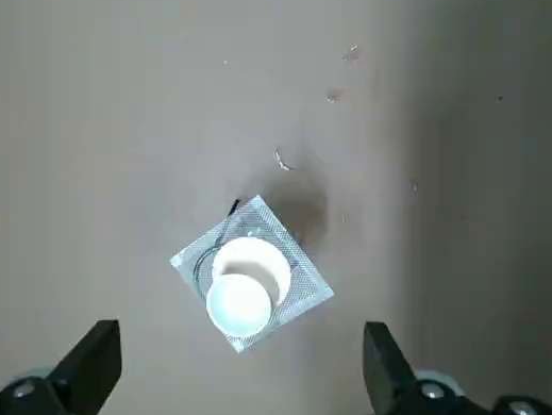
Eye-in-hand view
A string stretched from point x=248, y=33 to point x=215, y=234 would measure 25.8 cm.
Point x=82, y=99 is more remote from the camera than point x=215, y=234 by 12.4 cm.
Looking through the camera, point x=541, y=89 is about 47.2 cm away.
The distance between the lens and point x=421, y=249 is 52.9 cm.
